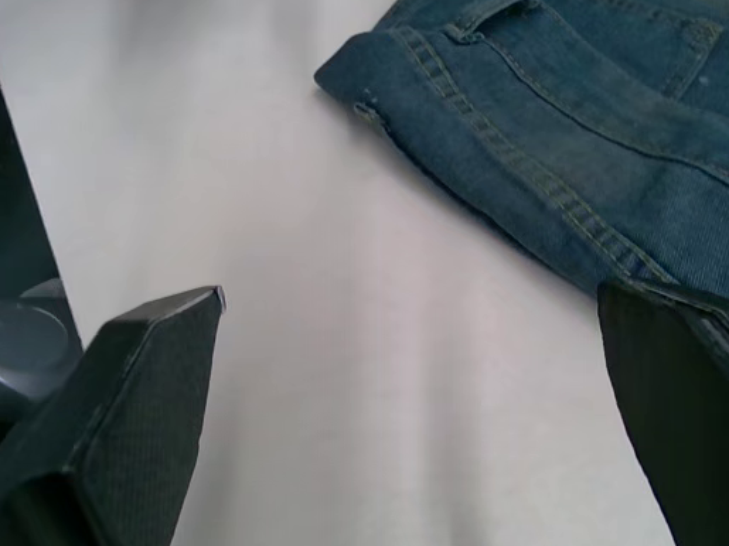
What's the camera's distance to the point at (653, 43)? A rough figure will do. 27cm
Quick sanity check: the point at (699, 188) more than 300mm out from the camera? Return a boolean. False
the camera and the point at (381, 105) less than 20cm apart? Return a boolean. False
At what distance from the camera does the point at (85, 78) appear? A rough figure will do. 33cm
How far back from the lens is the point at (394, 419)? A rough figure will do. 21cm
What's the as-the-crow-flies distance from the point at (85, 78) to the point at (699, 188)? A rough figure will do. 32cm
